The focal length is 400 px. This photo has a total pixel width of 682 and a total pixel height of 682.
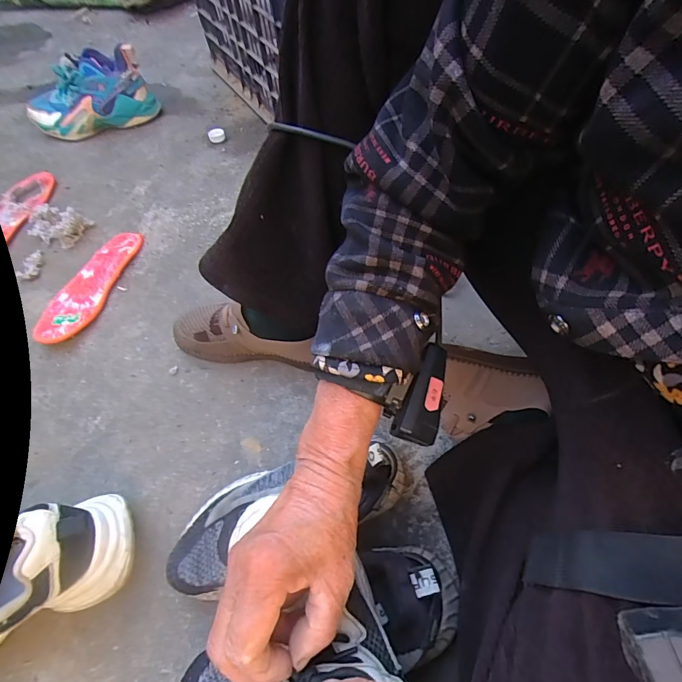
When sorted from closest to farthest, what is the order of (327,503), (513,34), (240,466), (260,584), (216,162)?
(513,34) < (260,584) < (327,503) < (240,466) < (216,162)

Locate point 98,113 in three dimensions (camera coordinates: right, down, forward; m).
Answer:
(-0.464, -0.435, 0.775)

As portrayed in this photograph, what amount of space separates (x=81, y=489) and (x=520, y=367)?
1.569 ft

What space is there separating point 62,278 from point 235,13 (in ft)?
1.680

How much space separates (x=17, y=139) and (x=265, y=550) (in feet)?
3.244

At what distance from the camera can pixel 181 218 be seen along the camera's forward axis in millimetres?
661

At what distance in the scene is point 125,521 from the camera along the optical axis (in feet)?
1.257

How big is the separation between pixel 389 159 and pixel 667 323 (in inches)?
6.44

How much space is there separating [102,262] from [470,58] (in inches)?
23.07

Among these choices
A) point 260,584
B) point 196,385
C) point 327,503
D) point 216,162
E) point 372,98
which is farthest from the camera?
point 216,162

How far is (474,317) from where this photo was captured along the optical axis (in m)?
0.527

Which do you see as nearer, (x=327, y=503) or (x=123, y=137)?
(x=327, y=503)

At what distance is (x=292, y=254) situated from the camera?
0.368m

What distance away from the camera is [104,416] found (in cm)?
47.9

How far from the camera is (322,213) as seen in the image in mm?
345

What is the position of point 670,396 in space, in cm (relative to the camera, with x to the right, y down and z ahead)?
(16.5, 2.8, 20.2)

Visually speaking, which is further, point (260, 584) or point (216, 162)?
point (216, 162)

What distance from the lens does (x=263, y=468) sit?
1.441ft

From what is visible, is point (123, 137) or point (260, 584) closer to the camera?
point (260, 584)

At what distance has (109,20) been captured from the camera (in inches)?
41.54

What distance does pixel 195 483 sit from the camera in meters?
0.436

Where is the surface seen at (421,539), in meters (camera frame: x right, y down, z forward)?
(0.078, 0.193, 0.394)

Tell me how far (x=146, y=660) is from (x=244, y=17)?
0.853m
